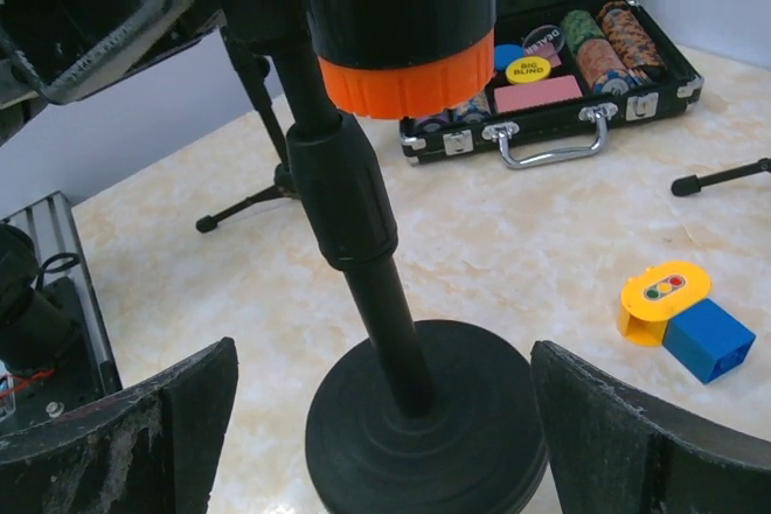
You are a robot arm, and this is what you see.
> Figure out the length of the yellow block at (674, 285). Report lengths in cm. Leave out the unit.
6.9
> The yellow block at (674, 285) less wide than 1.9 cm? Write 1 for yes and 0 for no.
0
> Looking at the blue block at (708, 341), how wide is it? Report lengths in cm. Leave out the unit.
4.7
> Which one is more in the foreground, the yellow block at (674, 285) or the round-base stand?
round-base stand
> Range to the blue block at (708, 341)? Report lengths in cm. Leave out the unit.
31.4
